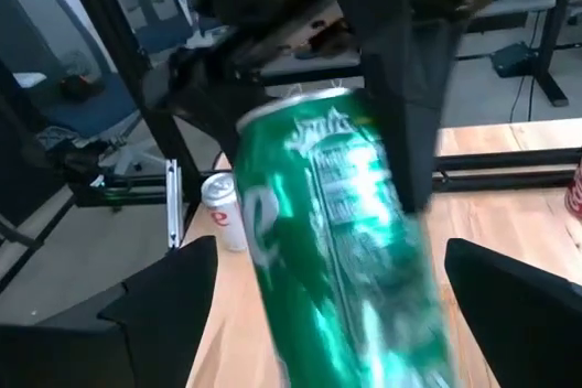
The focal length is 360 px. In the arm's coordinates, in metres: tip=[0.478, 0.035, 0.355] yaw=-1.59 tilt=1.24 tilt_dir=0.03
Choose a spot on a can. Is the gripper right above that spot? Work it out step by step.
Can: at (334, 234)
Spot straight below the gripper: (341, 250)
Gap right in the image ≈ -0.002 m
Gap up in the image ≈ 0.004 m
Image right, in the arm's axes = (cos(yaw), sin(yaw)) = (cos(-1.59), sin(-1.59)) = (-0.019, -1.000)
Image up, in the arm's axes = (-sin(yaw), cos(yaw)) = (1.000, -0.019)
Move = gap right × image right + gap up × image up = -0.002 × (-0.019, -1.000) + 0.004 × (1.000, -0.019) = (0.004, 0.002) m
Target = tip + move = (0.478, 0.035) + (0.004, 0.002) = (0.482, 0.037) m
Length of the move = √(0.004² + 0.002²) = 0.004 m
Lined up (within 0.02 m)? 0.004 < 0.02, so yes
